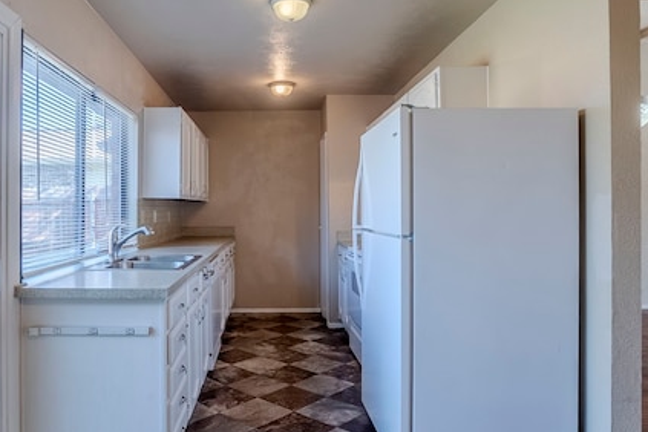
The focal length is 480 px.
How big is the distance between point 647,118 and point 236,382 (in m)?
4.72

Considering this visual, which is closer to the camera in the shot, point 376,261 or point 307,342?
point 376,261

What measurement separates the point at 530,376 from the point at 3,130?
242 centimetres

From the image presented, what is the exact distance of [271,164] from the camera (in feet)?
19.1

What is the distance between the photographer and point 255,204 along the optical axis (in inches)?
227

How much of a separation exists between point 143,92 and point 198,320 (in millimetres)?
2193

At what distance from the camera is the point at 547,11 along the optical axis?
8.19 feet

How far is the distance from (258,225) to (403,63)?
8.45 ft

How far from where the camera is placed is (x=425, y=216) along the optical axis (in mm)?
2147

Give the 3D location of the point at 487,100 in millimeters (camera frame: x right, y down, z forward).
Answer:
(986, -704, 3114)

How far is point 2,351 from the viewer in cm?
172

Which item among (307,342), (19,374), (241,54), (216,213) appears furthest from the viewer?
(216,213)

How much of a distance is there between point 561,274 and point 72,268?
2.44m

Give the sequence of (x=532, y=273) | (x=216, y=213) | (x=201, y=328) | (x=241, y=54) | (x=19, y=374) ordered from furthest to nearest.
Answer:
(x=216, y=213), (x=241, y=54), (x=201, y=328), (x=532, y=273), (x=19, y=374)

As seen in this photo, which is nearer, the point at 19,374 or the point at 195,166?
the point at 19,374

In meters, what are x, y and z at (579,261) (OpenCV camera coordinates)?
(1.11, 0.20, 2.25)

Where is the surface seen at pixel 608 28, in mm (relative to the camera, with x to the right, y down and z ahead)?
(1114, -740, 2086)

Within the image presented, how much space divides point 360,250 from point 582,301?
4.42ft

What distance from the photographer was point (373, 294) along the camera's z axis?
2.65 meters

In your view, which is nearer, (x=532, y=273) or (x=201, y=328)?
(x=532, y=273)

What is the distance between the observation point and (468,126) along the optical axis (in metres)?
2.18

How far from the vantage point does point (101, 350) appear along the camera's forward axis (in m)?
1.90

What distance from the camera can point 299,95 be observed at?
5.14 metres
